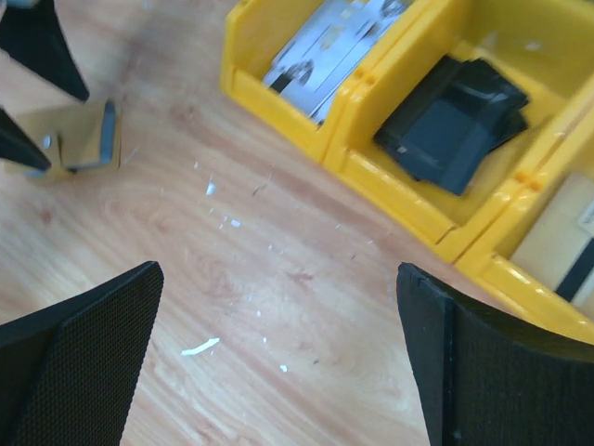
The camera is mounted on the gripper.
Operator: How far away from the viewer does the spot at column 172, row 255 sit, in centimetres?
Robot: Approximately 35.1 centimetres.
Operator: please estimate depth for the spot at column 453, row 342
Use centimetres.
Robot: Around 9.8 centimetres.
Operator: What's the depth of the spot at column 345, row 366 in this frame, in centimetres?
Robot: Close to 30.1 centimetres.
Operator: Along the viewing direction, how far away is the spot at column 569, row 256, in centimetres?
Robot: Close to 28.0 centimetres.
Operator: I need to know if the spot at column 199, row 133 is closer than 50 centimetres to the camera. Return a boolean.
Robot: true
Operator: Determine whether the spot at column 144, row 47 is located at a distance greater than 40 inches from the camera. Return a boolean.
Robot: false
